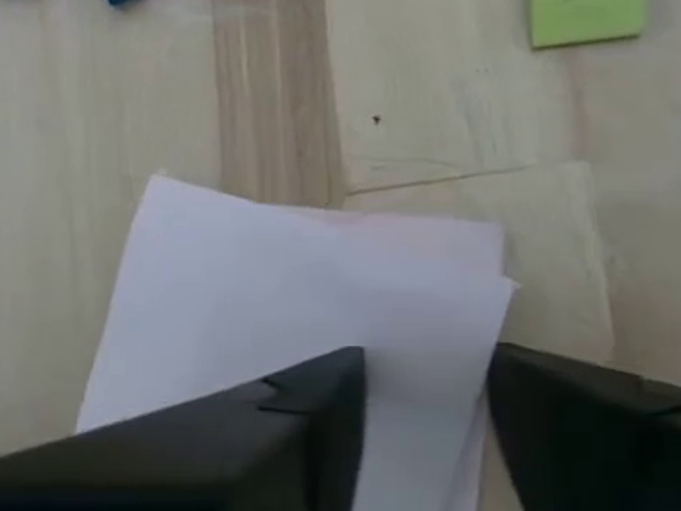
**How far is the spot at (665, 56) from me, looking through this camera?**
0.094 meters

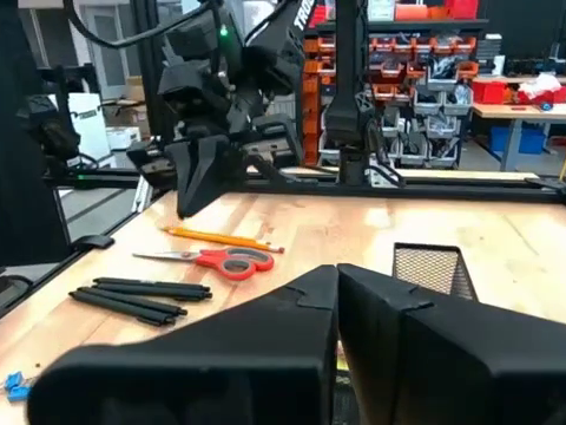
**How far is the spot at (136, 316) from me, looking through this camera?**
0.404 meters

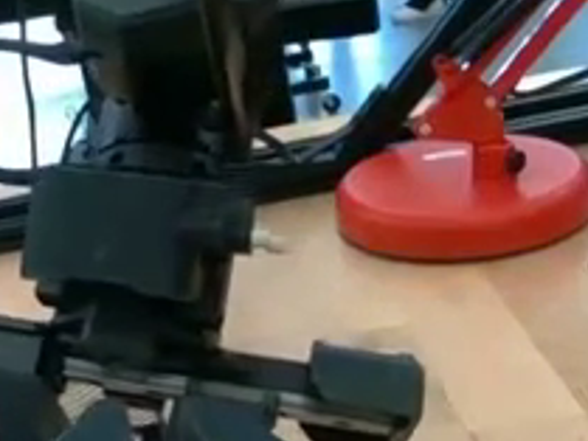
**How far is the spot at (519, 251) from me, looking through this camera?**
0.541 meters

